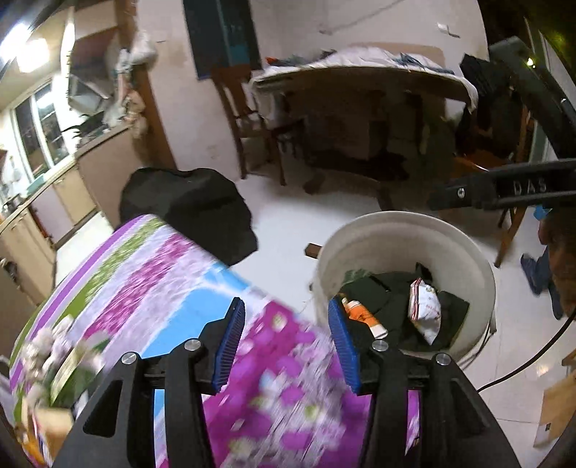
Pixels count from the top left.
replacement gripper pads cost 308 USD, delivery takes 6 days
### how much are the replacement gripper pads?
The replacement gripper pads cost 308 USD.

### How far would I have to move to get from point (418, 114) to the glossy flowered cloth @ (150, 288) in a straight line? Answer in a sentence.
Between point (418, 114) and the glossy flowered cloth @ (150, 288), the distance is 69.3 inches.

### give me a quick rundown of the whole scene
A tilted view of a kitchen, with a flower-patterned table covering in purple, blue and white in the foreground. A pale round container on the right holds dark cloth and a couple of small items, and there's a pile of mixed things at the lower left. Black gripper parts show at the bottom and right edges, with wooden furniture in the background.

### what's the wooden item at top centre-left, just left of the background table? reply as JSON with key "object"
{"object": "chair"}

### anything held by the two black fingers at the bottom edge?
no, nothing between them

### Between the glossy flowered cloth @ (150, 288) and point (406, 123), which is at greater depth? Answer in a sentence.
Comparing how far the glossy flowered cloth @ (150, 288) and point (406, 123) are from the camera, the farther is point (406, 123).

